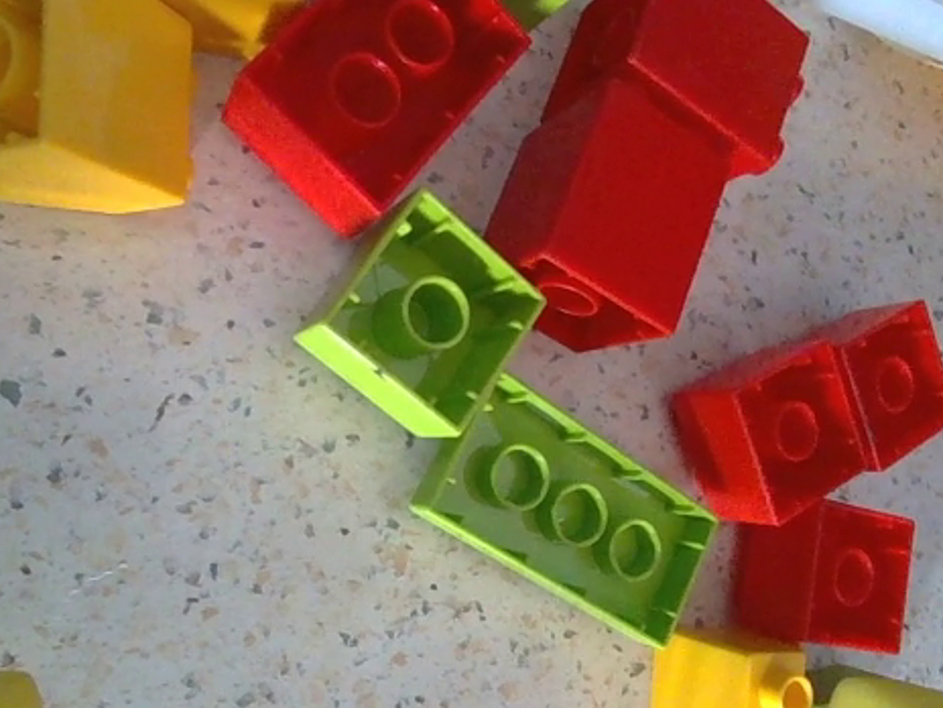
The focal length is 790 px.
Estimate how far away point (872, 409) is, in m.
0.182
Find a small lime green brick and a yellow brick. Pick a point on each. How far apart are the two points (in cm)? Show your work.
Small lime green brick: at (423, 330), depth ≈ 14.7 cm
Yellow brick: at (730, 692), depth ≈ 16.3 cm
Offset across the image ≈ 9.7 cm
Depth offset = 16.3 - 14.7 = 1.6 cm
Distance = √(offset across the image² + depth offset²) = √(9.7² + 1.6²) = 9.8 cm
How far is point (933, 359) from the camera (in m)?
0.189
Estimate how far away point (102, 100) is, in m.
0.115
